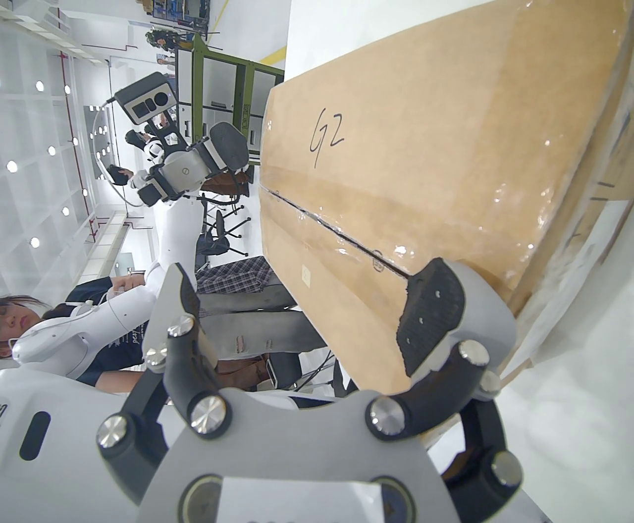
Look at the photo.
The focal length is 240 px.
Determine the distance from the box at (420, 148) to the point at (86, 43).
Answer: 7.49 m.
camera to the point at (266, 36) longer than camera to the box at (420, 148)?
Answer: Yes.
How far does the point at (554, 393) sit from the point at (439, 131)?
Answer: 0.26 m.
